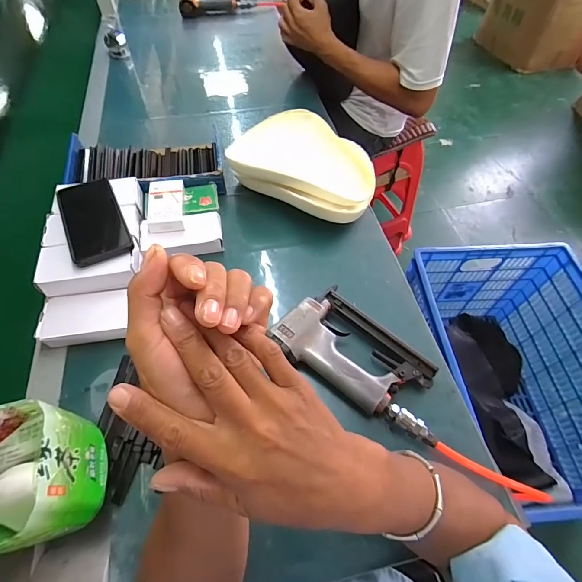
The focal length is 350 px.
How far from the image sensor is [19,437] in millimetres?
285

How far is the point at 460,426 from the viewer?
42.7 cm

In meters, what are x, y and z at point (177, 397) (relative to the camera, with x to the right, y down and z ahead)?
(-0.063, 0.059, 0.194)

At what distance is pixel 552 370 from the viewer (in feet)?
3.691

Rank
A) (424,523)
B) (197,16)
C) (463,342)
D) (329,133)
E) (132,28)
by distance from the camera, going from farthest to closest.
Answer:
(132,28)
(463,342)
(197,16)
(329,133)
(424,523)

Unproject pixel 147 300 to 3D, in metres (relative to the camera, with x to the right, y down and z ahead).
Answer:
(-0.081, 0.005, 0.195)

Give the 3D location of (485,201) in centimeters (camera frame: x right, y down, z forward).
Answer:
(99.8, -45.8, 178.0)

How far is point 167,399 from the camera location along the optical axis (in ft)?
0.630

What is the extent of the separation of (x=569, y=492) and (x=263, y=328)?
1293mm

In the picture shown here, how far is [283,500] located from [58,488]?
21.5cm

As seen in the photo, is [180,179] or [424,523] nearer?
[424,523]

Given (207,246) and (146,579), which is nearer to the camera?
(146,579)

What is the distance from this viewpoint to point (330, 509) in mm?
194

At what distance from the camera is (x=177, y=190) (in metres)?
0.570

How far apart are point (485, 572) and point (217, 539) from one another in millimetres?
191

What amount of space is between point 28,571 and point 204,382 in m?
0.348

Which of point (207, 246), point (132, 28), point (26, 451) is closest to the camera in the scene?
point (26, 451)

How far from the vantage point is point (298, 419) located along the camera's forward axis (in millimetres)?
198

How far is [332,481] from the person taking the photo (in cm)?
19.4

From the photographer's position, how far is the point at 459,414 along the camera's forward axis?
1.414ft

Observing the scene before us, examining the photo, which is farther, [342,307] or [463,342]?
[463,342]

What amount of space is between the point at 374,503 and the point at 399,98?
794 mm

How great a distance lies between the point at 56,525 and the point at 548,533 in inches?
53.22
